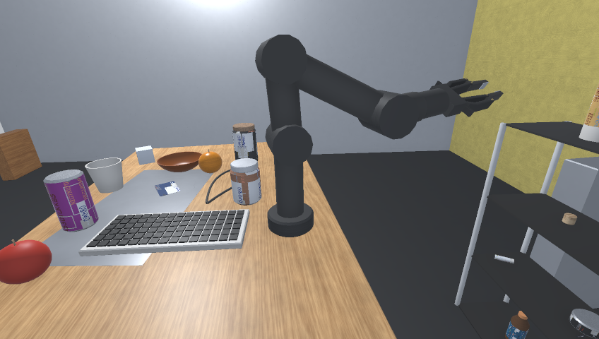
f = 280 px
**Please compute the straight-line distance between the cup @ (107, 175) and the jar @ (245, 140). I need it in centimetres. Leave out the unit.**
39.6

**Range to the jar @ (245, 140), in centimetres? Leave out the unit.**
91.2

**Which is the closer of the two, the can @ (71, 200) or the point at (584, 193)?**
can @ (71, 200)

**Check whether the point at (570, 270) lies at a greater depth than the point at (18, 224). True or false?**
False.

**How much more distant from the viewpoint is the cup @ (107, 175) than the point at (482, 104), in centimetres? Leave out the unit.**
19.0

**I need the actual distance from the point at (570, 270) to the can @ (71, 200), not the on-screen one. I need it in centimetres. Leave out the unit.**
172.4

